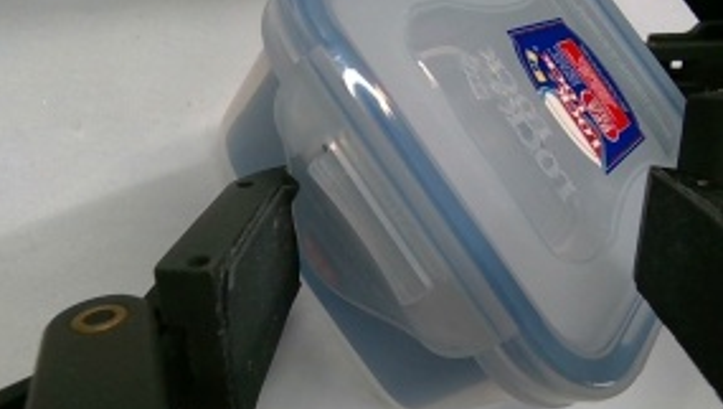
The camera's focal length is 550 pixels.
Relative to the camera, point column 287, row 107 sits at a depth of 3.4in.
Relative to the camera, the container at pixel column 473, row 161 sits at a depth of 3.7in.
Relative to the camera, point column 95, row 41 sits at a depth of 5.0in.
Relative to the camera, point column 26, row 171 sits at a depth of 4.3in.
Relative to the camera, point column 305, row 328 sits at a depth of 4.8in.
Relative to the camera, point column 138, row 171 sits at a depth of 4.7in.
